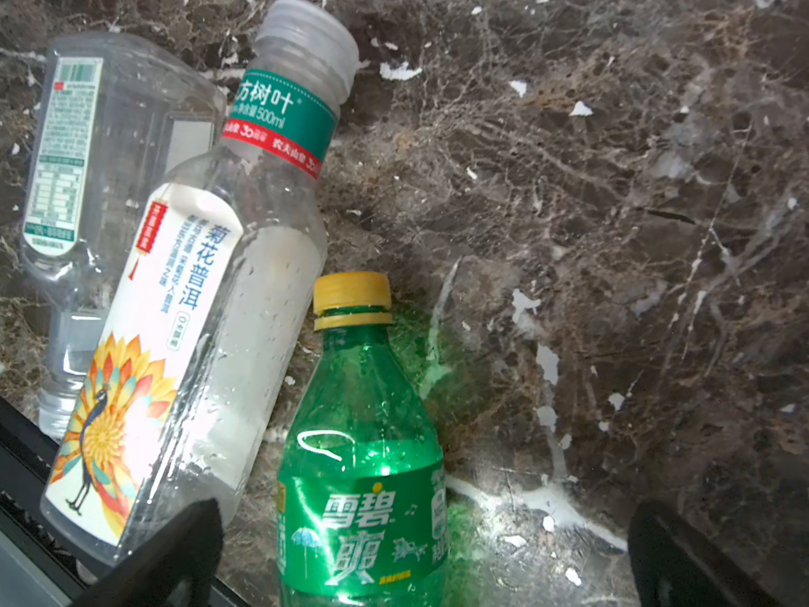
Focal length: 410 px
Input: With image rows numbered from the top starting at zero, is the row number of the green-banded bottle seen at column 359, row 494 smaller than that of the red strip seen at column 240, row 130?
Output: no
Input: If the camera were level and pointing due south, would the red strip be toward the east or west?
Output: east
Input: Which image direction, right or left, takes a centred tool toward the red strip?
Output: left
